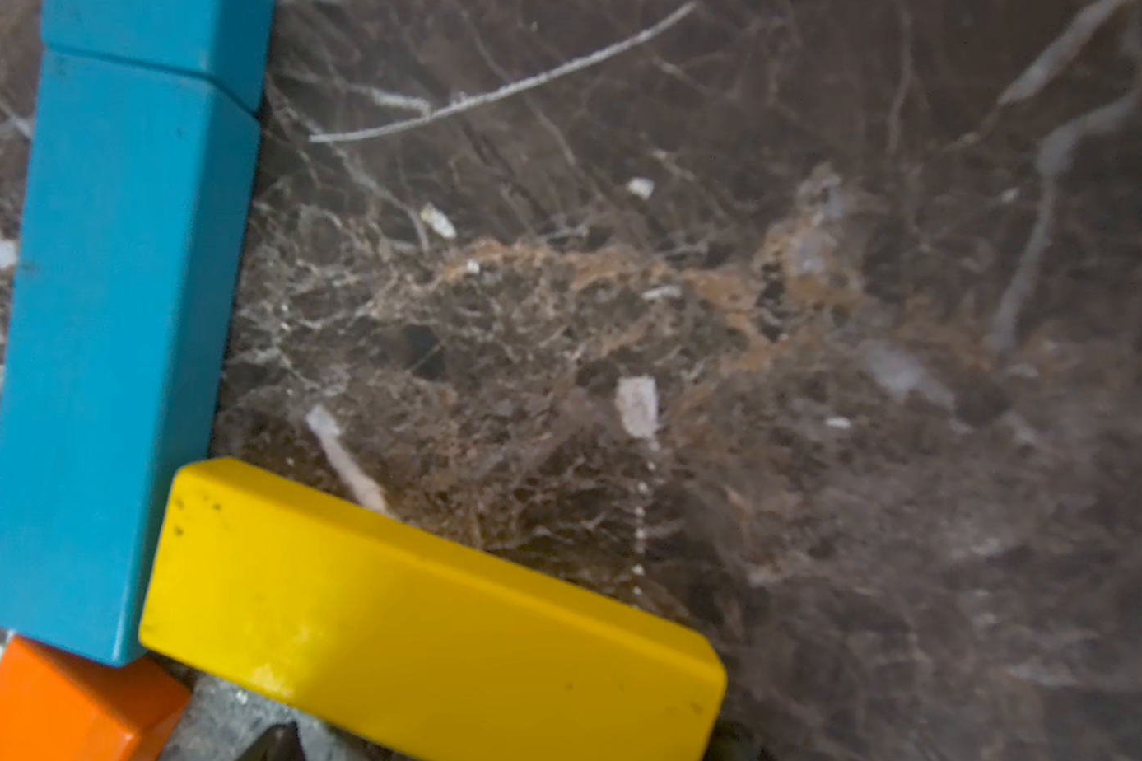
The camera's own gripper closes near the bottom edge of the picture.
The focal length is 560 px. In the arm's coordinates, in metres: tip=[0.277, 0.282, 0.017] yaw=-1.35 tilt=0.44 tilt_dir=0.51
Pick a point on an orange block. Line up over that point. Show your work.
Orange block: at (69, 730)
Going straight down, the gripper lands at: (503, 757)
Gap right in the image ≈ -0.075 m
Gap up in the image ≈ 0.004 m
Image right, in the arm's axes = (cos(yaw), sin(yaw)) = (cos(-1.35), sin(-1.35)) = (0.219, -0.976)
Image up, in the arm's axes = (-sin(yaw), cos(yaw)) = (0.976, 0.219)
Move = gap right × image right + gap up × image up = -0.075 × (0.219, -0.976) + 0.004 × (0.976, 0.219) = (-0.013, 0.074) m
New position = tip + move = (0.277, 0.282) + (-0.013, 0.074) = (0.264, 0.356) m
Length of the move = √((-0.013)² + 0.074²) = 0.075 m
Lined up to begin with (within 0.02 m)? 0.075 ≥ 0.02, so no
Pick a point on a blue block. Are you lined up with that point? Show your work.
Blue block: at (146, 142)
Going straight down, the gripper lands at: (503, 757)
Gap right in the image ≈ -0.053 m
Gap up in the image ≈ 0.093 m
Image right, in the arm's axes = (cos(yaw), sin(yaw)) = (cos(-1.35), sin(-1.35)) = (0.219, -0.976)
Image up, in the arm's axes = (-sin(yaw), cos(yaw)) = (0.976, 0.219)
Move = gap right × image right + gap up × image up = -0.053 × (0.219, -0.976) + 0.093 × (0.976, 0.219) = (0.079, 0.072) m
New position = tip + move = (0.277, 0.282) + (0.079, 0.072) = (0.356, 0.354) m
Length of the move = √(0.079² + 0.072²) = 0.107 m
Lined up (within 0.02 m)? 0.107 ≥ 0.02, so no
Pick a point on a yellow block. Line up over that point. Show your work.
Yellow block: at (502, 674)
Going straight down, the gripper lands at: (503, 757)
Gap right in the image ≈ 0.001 m
Gap up in the image ≈ 0.018 m
Image right, in the arm's axes = (cos(yaw), sin(yaw)) = (cos(-1.35), sin(-1.35)) = (0.219, -0.976)
Image up, in the arm's axes = (-sin(yaw), cos(yaw)) = (0.976, 0.219)
Move = gap right × image right + gap up × image up = 0.001 × (0.219, -0.976) + 0.018 × (0.976, 0.219) = (0.018, 0.003) m
New position = tip + move = (0.277, 0.282) + (0.018, 0.003) = (0.295, 0.285) m
Length of the move = √(0.018² + 0.003²) = 0.018 m
Lined up to begin with (within 0.02 m)? 0.018 < 0.02, so yes
